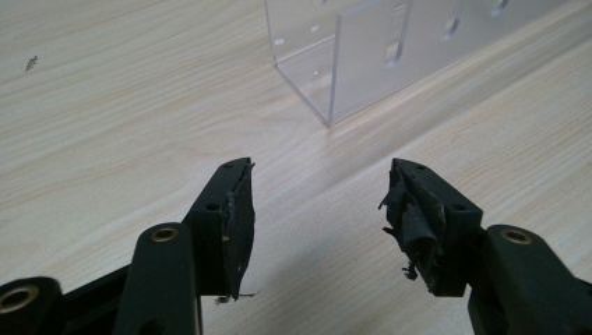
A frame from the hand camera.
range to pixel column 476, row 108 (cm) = 18.4
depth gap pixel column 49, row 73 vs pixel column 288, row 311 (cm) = 8.6
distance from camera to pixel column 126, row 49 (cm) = 22.7
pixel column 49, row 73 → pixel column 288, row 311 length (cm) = 23.4
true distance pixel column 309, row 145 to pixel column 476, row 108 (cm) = 10.6
